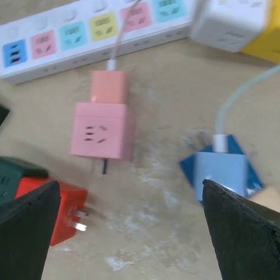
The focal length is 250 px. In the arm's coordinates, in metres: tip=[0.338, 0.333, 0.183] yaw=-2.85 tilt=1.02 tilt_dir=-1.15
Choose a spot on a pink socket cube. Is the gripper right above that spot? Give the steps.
Pink socket cube: pixel (102, 131)
Where the gripper would land: (160, 190)
Gap right in the picture ≈ -0.052 m
Gap up in the picture ≈ 0.060 m
Picture right, in the arm's axes = (cos(yaw), sin(yaw)) = (cos(-2.85), sin(-2.85)) = (-0.958, -0.287)
Picture up, in the arm's axes = (-sin(yaw), cos(yaw)) = (0.287, -0.958)
Move = gap right × picture right + gap up × picture up = -0.052 × (-0.958, -0.287) + 0.060 × (0.287, -0.958) = (0.067, -0.043) m
Target = tip + move = (0.338, 0.333) + (0.067, -0.043) = (0.405, 0.290) m
Length of the move = √(0.067² + (-0.043)²) = 0.080 m
Lined up (within 0.02 m)? 0.080 ≥ 0.02, so no
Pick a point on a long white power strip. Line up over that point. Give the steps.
Long white power strip: pixel (91, 29)
Where the gripper would land: (160, 190)
Gap right in the picture ≈ -0.079 m
Gap up in the picture ≈ 0.201 m
Picture right, in the arm's axes = (cos(yaw), sin(yaw)) = (cos(-2.85), sin(-2.85)) = (-0.958, -0.287)
Picture up, in the arm's axes = (-sin(yaw), cos(yaw)) = (0.287, -0.958)
Move = gap right × picture right + gap up × picture up = -0.079 × (-0.958, -0.287) + 0.201 × (0.287, -0.958) = (0.133, -0.170) m
Target = tip + move = (0.338, 0.333) + (0.133, -0.170) = (0.471, 0.163) m
Length of the move = √(0.133² + (-0.170)²) = 0.216 m
Lined up to begin with (within 0.02 m)? 0.216 ≥ 0.02, so no
